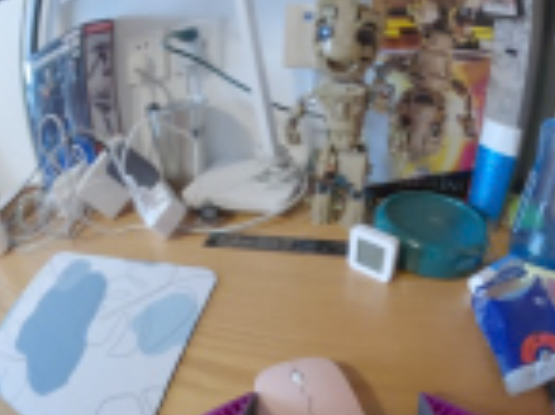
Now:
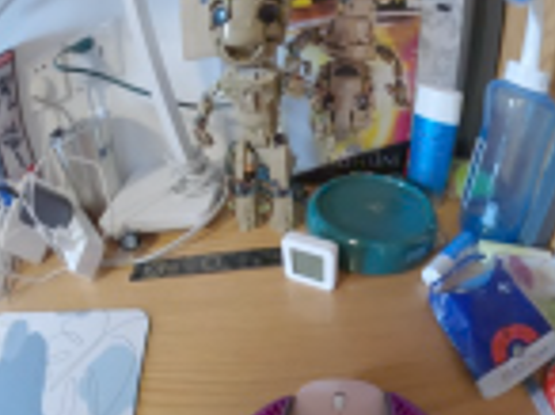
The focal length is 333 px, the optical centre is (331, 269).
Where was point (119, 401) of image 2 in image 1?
[170, 339]
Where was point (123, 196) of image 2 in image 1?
[208, 175]
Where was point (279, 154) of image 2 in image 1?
[359, 160]
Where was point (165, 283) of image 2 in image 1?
[236, 253]
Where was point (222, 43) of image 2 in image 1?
[324, 55]
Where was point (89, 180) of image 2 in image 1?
[178, 155]
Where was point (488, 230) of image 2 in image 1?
[533, 256]
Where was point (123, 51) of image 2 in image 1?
[226, 49]
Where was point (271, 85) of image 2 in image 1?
[360, 99]
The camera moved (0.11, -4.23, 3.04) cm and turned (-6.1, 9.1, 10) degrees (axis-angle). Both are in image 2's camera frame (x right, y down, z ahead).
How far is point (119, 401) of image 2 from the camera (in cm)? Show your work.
Match in image 1: (170, 339)
Lens distortion: too large to triangulate
Depth ≈ 19.5 cm
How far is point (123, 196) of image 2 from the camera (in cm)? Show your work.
Match in image 1: (208, 175)
Lens distortion: too large to triangulate
Depth ≈ 34.9 cm
